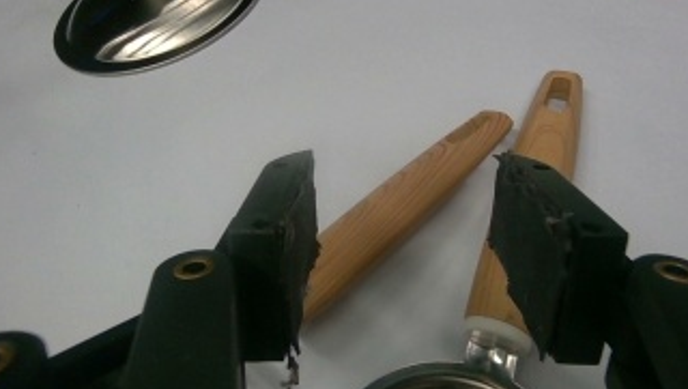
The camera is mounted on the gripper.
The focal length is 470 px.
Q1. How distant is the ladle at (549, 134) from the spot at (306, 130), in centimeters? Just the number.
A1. 10.7

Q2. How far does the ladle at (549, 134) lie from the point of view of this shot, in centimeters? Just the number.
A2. 17.1

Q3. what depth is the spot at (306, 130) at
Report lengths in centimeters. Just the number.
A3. 22.1

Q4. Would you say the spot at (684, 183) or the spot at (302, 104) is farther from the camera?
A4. spot at (302, 104)

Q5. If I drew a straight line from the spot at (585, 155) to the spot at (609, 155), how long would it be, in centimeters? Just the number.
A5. 0.9

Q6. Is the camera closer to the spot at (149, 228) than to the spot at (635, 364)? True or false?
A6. False

